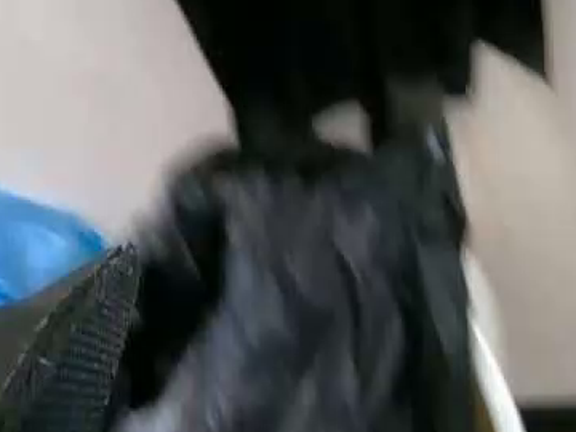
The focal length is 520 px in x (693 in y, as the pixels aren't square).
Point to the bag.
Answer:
(300, 397)

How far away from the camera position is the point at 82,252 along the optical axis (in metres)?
0.671

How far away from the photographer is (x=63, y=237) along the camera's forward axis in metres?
0.662

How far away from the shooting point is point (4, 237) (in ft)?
2.151

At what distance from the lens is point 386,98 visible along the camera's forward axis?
45.3 cm

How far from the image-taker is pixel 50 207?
2.215ft
